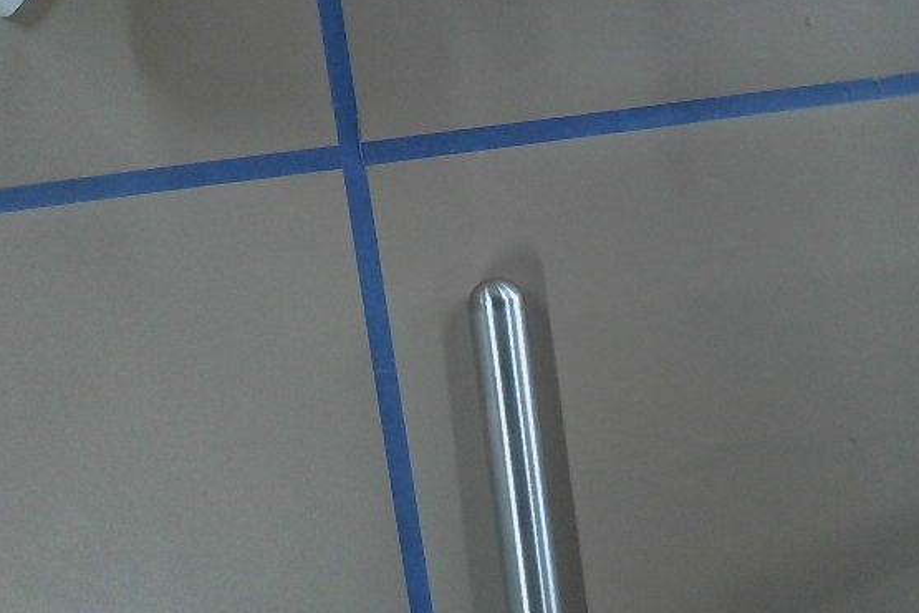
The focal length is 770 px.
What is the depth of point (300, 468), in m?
0.33
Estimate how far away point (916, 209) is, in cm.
34.9
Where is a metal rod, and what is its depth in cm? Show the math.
Position in the image: (499, 322)
Edge pixels: (494, 483), (543, 477)
Size in pixels = sqrt((543 - 494)^2 + (483 - 477)^2) = 49 px
Actual size: about 2.1 cm
Depth = focal length * actual size / size in pixels = 770 * 2.1 / 49 = 33.0 cm
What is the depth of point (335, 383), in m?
0.33
